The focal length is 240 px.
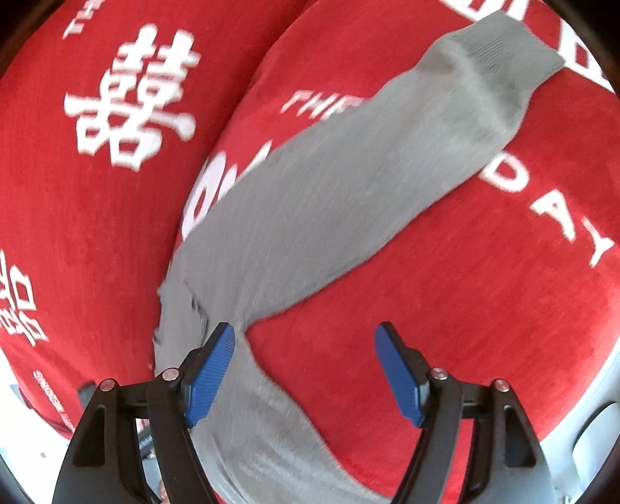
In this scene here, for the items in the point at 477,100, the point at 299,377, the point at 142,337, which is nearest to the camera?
the point at 477,100

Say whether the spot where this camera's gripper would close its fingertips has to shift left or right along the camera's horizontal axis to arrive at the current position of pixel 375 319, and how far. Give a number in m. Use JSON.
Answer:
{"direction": "right", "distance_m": 0.042}

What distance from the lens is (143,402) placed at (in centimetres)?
5.9

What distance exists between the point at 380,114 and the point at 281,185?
9.8cm

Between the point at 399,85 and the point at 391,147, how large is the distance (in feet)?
0.200

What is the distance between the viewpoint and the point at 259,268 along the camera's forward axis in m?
0.200

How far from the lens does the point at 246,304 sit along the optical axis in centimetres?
20.6

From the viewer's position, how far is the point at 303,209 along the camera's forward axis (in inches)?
6.89

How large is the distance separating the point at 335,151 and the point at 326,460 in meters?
0.238

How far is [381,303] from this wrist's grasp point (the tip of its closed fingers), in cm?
4.8

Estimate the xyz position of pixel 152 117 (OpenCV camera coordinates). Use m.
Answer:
(-0.212, -0.204, 0.236)

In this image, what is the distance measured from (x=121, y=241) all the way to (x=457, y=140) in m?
0.457

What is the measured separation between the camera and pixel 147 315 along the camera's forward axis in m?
0.417

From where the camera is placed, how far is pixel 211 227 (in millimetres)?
259

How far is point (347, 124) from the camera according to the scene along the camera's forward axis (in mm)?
160

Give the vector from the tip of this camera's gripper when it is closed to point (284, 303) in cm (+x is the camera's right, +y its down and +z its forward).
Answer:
(-1.7, -0.7, 5.1)

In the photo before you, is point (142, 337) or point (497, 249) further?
point (142, 337)

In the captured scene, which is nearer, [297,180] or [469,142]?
[469,142]

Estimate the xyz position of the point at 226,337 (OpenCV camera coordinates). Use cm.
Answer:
(-3.9, 3.6, 11.1)

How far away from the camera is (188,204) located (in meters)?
0.333

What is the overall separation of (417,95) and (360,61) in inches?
3.08

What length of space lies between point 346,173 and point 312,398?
0.545ft

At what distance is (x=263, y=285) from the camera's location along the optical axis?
19.5 centimetres

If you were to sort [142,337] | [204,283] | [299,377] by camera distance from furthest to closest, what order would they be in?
[142,337], [204,283], [299,377]

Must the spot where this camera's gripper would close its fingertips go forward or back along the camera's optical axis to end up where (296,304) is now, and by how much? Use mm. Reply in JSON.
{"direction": "forward", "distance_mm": 48}

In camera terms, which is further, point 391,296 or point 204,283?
point 204,283

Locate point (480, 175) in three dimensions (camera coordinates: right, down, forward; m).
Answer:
(0.102, -0.052, 0.105)
